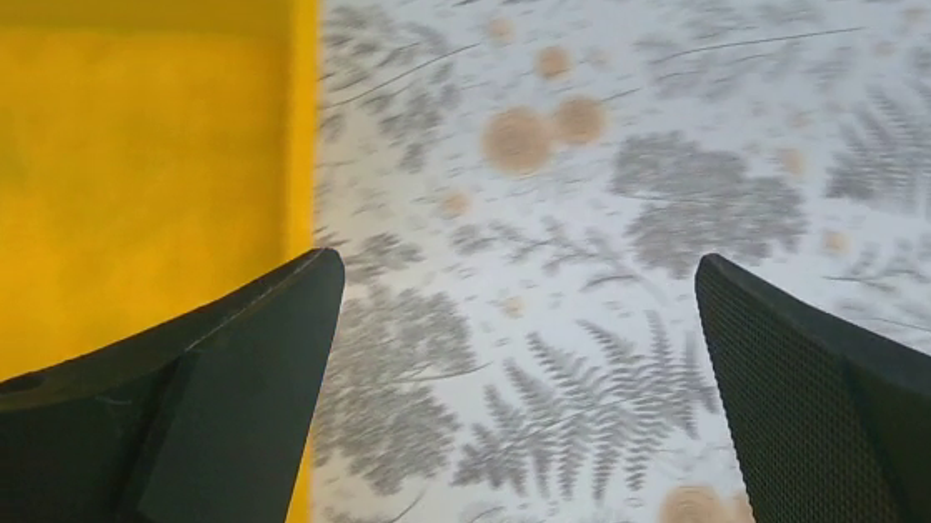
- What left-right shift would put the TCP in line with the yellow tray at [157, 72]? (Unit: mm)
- 193 millimetres left
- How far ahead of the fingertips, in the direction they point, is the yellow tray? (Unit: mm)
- 184 millimetres
